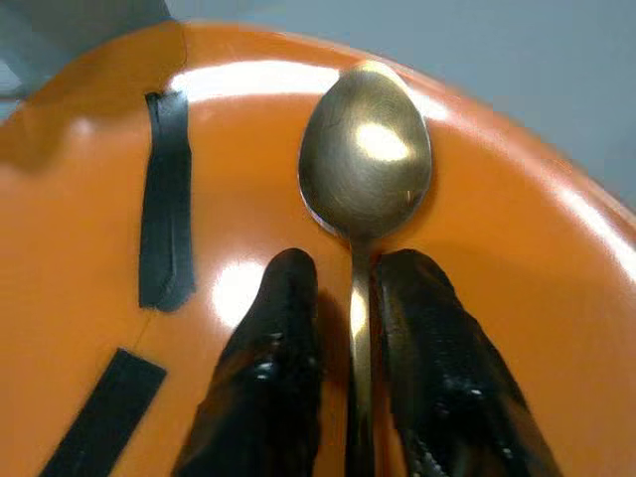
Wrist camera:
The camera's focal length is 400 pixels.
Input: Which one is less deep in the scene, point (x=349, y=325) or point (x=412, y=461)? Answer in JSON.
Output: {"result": "point (x=412, y=461)"}
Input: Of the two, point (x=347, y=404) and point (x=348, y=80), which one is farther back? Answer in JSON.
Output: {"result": "point (x=348, y=80)"}
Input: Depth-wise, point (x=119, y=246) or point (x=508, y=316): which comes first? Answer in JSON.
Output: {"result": "point (x=508, y=316)"}
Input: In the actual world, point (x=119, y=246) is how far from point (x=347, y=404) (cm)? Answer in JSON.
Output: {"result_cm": 8.3}
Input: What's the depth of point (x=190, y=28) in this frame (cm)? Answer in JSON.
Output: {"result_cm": 14.4}
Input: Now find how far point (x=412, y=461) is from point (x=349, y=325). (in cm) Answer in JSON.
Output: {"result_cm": 3.9}
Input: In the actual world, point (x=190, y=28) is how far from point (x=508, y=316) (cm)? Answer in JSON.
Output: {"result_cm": 14.0}
